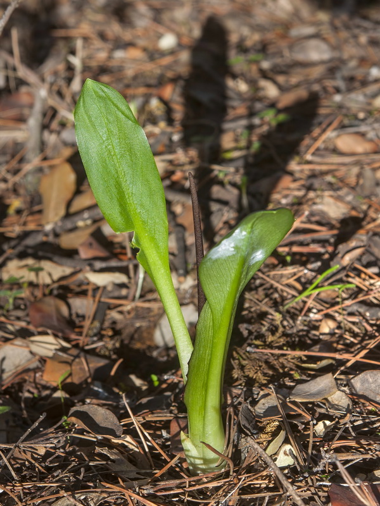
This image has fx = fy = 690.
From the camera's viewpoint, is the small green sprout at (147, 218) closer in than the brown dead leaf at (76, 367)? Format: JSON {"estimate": true}
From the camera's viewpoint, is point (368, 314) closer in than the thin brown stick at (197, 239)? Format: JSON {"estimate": false}
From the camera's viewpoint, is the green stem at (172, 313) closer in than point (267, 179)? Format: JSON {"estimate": true}
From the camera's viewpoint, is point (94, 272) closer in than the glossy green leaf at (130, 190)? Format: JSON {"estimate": false}
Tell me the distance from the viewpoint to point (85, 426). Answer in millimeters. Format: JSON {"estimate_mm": 280}
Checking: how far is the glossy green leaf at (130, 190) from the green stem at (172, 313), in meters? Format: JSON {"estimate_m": 0.049}
